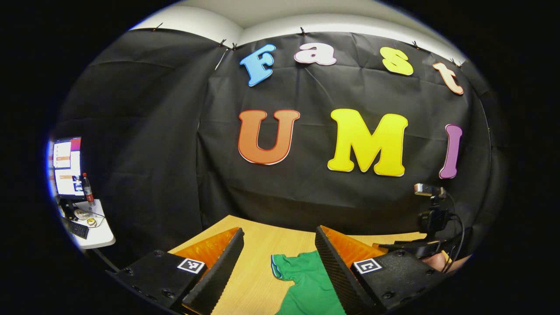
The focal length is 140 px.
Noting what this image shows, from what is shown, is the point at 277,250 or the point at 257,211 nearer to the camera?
the point at 277,250

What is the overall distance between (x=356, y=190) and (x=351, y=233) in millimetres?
271

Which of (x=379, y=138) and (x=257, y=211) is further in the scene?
(x=257, y=211)

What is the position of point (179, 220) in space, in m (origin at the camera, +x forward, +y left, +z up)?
(0.599, 0.587, -0.410)

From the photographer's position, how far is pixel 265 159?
22.62 inches

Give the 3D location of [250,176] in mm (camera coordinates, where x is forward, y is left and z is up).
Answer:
(595, 120, -88)

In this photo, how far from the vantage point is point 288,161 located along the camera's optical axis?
21.77 inches

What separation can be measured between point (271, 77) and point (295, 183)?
53.7 centimetres

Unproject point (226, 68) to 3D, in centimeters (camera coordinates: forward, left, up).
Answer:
(58.4, 28.5, 56.6)

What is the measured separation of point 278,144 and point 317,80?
356mm

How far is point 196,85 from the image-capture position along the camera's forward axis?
596 mm

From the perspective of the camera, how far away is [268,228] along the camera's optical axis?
55.5 centimetres

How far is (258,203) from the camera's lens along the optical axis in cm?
60.3

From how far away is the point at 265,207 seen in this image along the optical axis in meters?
0.599

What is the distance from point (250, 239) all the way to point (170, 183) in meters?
0.520

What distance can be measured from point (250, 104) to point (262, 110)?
0.232 ft

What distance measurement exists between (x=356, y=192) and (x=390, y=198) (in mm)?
203

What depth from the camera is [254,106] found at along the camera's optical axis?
22.16 inches

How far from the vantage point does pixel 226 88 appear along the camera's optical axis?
59.5cm

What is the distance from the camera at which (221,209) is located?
0.679 m
